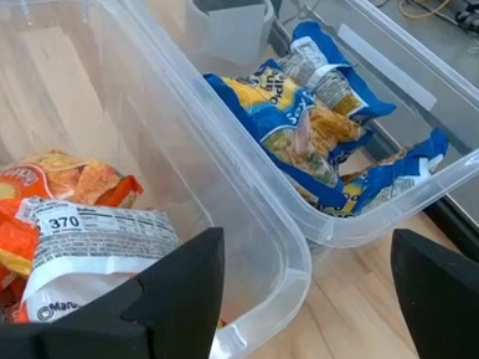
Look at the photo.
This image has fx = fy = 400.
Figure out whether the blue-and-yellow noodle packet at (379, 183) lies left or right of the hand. Hmm, right.
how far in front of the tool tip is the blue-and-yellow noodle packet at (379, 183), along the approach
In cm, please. 12.6 cm from the fingertips.
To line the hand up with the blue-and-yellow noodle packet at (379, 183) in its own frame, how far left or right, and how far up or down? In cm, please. The gripper should go 5.2 cm right and 3.2 cm down.
